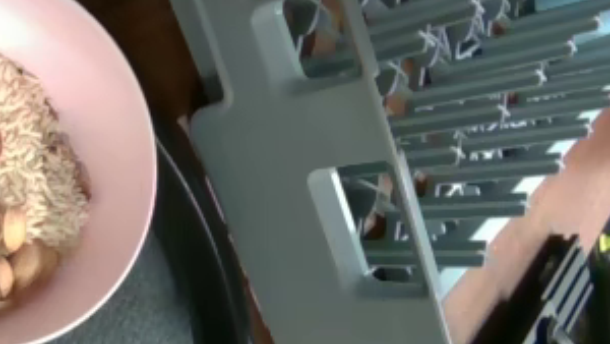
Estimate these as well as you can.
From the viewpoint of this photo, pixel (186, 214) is 11.9 inches away.
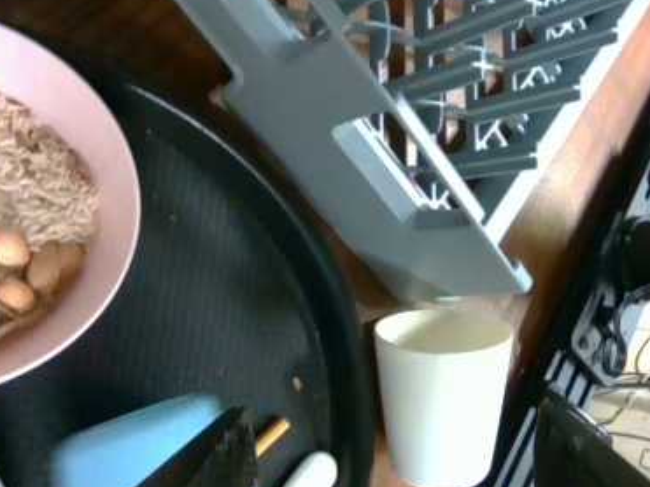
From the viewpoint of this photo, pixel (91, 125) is 8.6 inches away.
